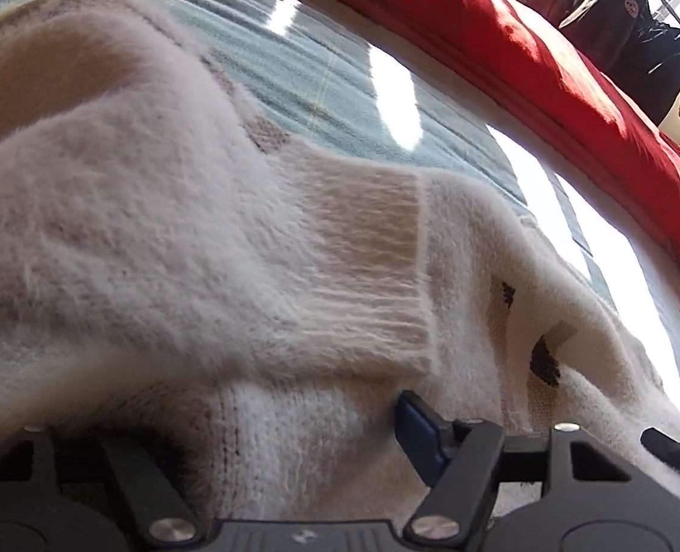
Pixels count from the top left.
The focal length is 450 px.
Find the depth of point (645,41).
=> Somewhere near 158.6 centimetres.
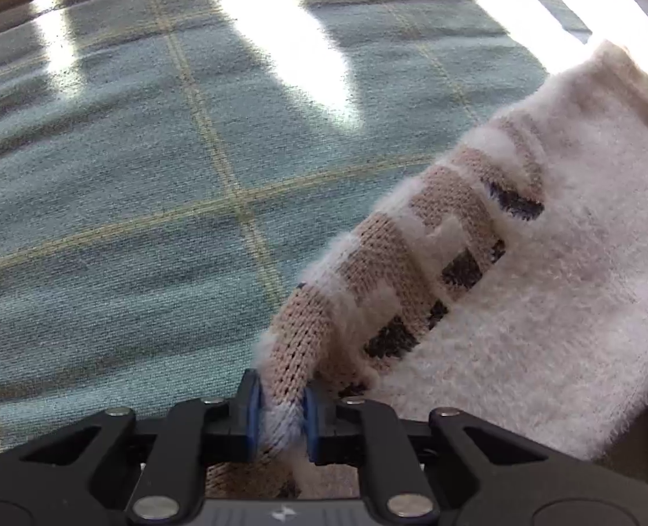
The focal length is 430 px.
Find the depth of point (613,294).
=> Somewhere near 21.4 centimetres.
